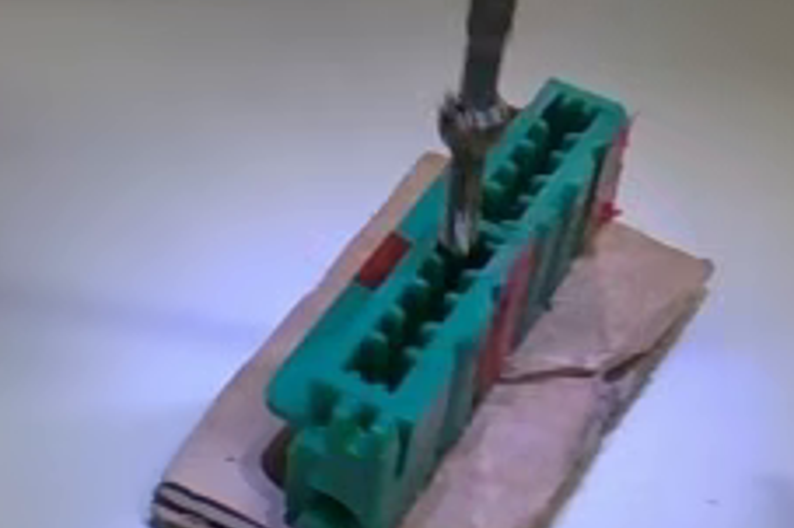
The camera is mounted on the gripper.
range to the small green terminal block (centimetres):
10
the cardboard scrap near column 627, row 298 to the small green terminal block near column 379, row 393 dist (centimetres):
4
